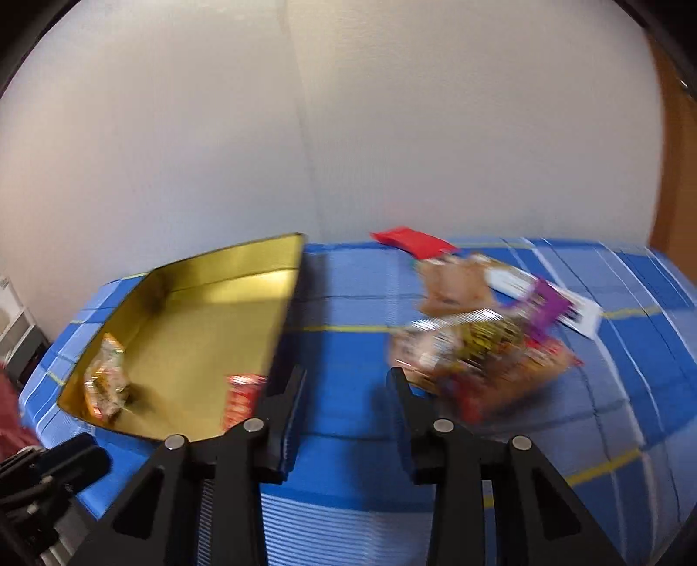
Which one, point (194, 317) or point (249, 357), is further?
point (194, 317)

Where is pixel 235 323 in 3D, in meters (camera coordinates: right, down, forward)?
(-0.123, 0.021, 0.280)

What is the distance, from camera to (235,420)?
15.6 centimetres

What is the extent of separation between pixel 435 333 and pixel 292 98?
0.365m

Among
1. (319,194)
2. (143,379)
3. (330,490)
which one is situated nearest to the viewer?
(330,490)

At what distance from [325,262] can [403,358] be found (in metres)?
0.208

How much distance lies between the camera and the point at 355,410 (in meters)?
0.176

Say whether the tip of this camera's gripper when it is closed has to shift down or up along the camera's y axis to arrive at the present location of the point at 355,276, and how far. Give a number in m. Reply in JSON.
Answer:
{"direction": "up", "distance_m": 0.069}

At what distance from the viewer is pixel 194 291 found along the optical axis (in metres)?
0.363

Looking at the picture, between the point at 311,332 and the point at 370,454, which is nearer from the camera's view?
the point at 370,454

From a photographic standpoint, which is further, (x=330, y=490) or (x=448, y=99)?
(x=448, y=99)

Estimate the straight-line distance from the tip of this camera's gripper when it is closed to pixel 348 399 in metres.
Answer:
0.064

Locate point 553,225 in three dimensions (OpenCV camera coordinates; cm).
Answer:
(36.2, -13.9, 35.2)

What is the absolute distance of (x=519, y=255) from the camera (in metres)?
0.293

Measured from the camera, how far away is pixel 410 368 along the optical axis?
16.9 centimetres

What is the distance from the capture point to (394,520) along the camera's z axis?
0.111m

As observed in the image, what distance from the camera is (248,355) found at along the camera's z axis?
23.6 cm

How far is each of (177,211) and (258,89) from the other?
27.5 centimetres

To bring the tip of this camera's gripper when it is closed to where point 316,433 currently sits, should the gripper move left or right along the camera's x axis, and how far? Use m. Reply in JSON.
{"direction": "left", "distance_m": 0.021}

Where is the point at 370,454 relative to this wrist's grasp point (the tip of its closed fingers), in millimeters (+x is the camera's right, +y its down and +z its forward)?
(14, 57, 19)

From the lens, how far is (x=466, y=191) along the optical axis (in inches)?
13.85

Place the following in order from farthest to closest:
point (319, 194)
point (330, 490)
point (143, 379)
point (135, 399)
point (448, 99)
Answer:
point (319, 194) > point (448, 99) > point (143, 379) > point (135, 399) > point (330, 490)

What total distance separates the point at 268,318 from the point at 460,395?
20.3 centimetres

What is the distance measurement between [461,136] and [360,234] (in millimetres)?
224

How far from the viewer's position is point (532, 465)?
5.3 centimetres

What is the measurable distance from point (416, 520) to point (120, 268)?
2.558 feet

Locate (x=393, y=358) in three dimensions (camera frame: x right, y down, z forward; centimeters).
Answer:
(3.3, 3.8, 18.5)
